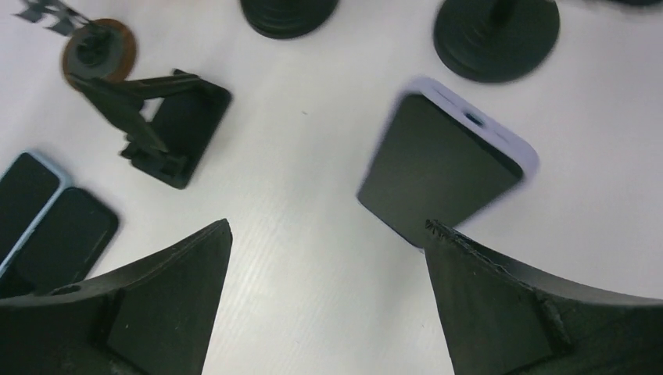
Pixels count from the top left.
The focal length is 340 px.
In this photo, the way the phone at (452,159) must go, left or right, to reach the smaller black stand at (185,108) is left.
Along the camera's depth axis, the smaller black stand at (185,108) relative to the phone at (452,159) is farther.
